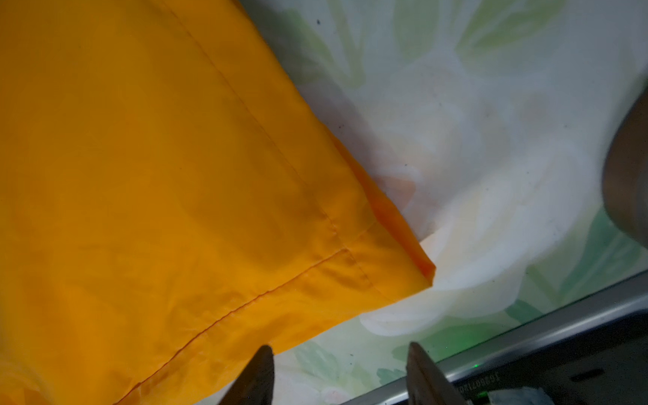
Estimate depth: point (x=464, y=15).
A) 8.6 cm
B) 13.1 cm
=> A) 8.6 cm
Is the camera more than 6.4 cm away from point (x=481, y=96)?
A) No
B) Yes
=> B) Yes
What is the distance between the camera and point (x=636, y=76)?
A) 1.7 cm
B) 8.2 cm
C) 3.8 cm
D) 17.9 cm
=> B) 8.2 cm
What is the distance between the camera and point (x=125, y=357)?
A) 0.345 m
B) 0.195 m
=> B) 0.195 m
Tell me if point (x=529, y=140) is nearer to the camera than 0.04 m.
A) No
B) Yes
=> A) No
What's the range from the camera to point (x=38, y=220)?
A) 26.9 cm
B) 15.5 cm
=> B) 15.5 cm
